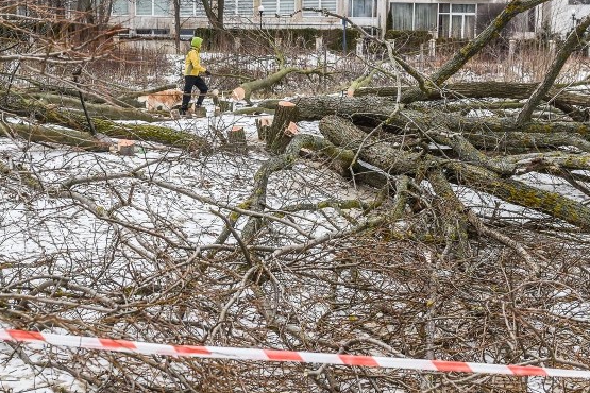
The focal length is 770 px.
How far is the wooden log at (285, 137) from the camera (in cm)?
770.7
